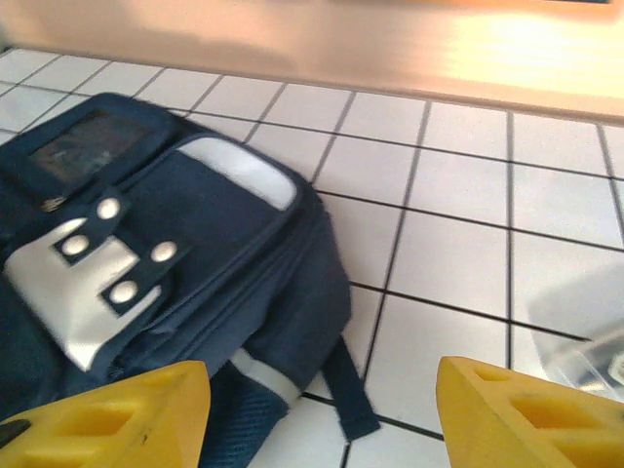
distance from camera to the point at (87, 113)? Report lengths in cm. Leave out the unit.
36.7
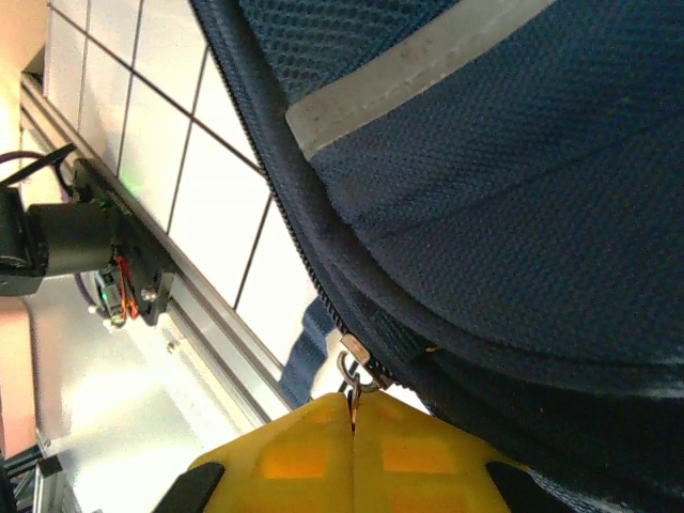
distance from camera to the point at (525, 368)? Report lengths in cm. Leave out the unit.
6.9
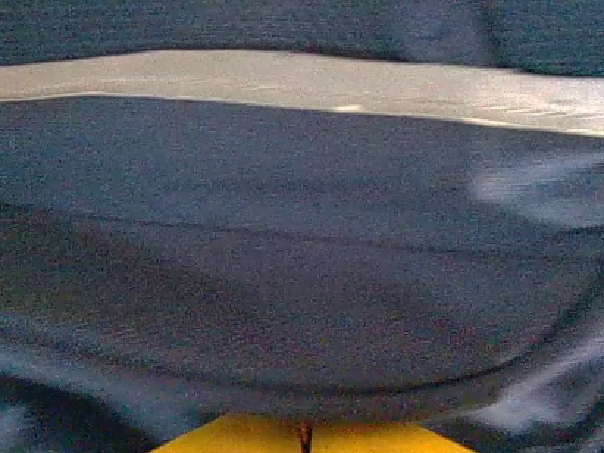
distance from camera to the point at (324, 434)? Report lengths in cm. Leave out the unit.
7.6
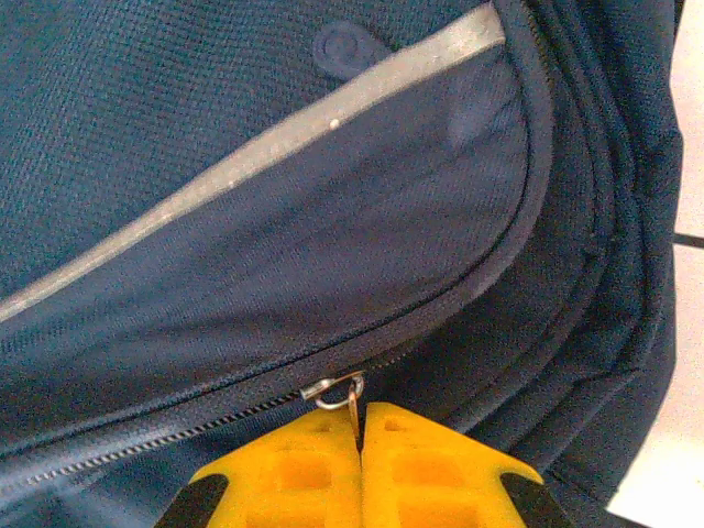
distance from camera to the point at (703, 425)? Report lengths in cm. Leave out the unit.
14.3
